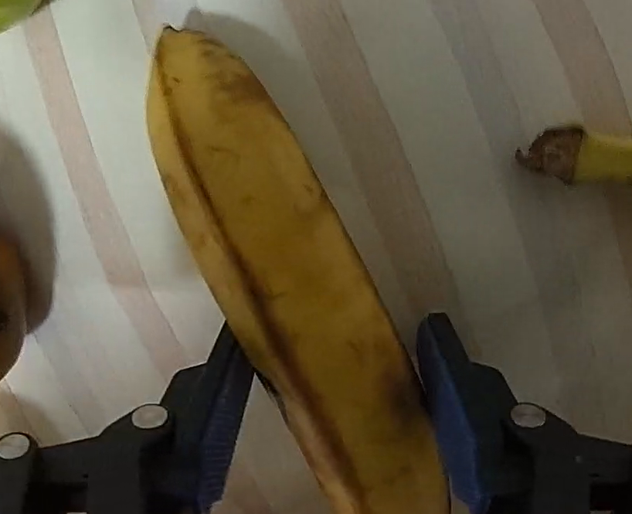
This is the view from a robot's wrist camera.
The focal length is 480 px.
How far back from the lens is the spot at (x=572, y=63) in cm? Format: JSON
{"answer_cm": 9.2}
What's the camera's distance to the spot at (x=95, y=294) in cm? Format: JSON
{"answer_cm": 11.6}
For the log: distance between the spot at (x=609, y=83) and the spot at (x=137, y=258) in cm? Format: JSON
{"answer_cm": 12.4}
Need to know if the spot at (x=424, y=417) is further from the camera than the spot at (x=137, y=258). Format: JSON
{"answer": false}
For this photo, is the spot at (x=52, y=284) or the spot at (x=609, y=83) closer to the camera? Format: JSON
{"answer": "spot at (x=609, y=83)"}
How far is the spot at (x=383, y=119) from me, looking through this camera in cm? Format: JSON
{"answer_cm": 10.0}
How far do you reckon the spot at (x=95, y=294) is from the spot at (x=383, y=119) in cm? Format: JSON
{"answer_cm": 8.5}
